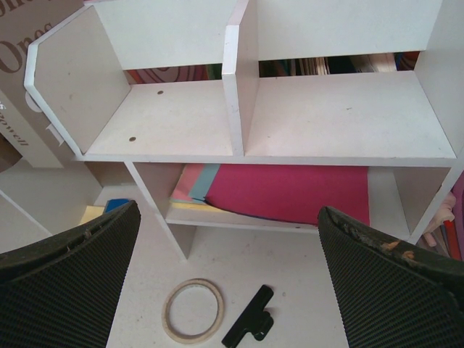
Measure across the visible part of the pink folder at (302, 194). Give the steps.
Real size ≈ 21.0 cm
Endpoints: (207, 193), (367, 196)
Size in pixels = √((367 - 207)² + (196 - 193)²) = 160 px
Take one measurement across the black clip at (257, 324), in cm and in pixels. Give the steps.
Real size ≈ 4.2 cm
Endpoints: (242, 313), (267, 331)
Size in pixels = √((267 - 242)² + (331 - 313)²) = 31 px
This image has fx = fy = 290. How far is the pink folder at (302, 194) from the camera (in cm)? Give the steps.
Depth = focal length · real size / size in pixels = 290 · 21.0 / 160 = 38.1 cm
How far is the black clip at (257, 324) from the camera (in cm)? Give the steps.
Depth = focal length · real size / size in pixels = 290 · 4.2 / 31 = 39.3 cm
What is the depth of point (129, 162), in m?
0.319
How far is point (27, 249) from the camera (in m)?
0.086
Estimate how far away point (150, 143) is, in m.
0.317
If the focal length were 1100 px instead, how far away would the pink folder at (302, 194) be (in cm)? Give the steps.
Depth = focal length · real size / size in pixels = 1100 · 21.0 / 160 = 144.4 cm
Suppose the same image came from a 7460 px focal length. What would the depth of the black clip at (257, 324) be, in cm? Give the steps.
Depth = focal length · real size / size in pixels = 7460 · 4.2 / 31 = 1010.7 cm
